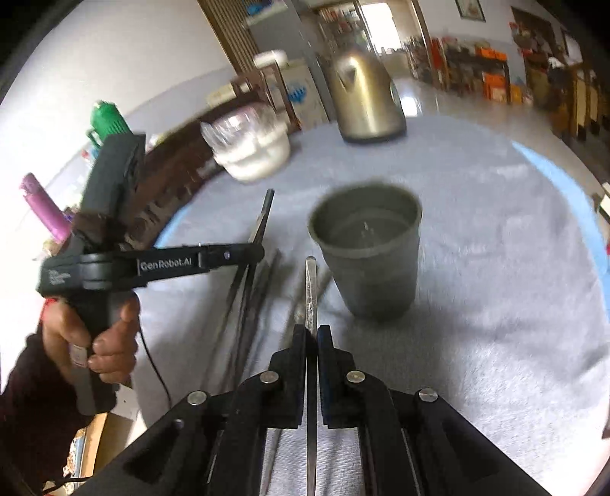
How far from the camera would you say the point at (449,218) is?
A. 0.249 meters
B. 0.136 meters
A.
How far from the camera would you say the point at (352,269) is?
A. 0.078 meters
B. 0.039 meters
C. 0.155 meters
C.
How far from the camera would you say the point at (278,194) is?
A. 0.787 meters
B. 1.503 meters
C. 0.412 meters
C.
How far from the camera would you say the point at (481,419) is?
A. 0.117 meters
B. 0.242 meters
A.
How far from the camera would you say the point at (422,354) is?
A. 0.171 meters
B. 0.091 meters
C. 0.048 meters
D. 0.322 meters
A.
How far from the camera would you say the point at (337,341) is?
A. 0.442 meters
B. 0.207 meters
B.
